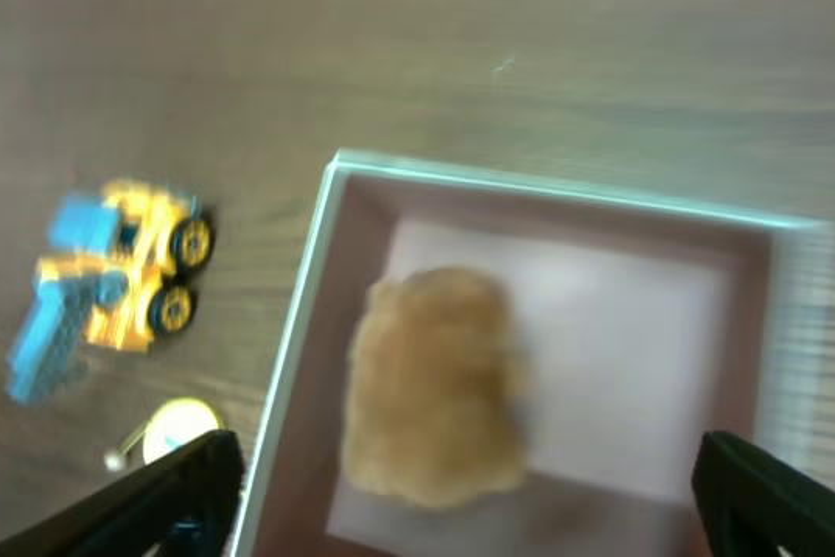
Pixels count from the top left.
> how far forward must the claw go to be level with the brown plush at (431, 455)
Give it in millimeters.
I'd say 90 mm.
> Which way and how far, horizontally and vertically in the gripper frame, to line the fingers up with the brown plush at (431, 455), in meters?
You'd move 0.013 m left and 0.087 m down.
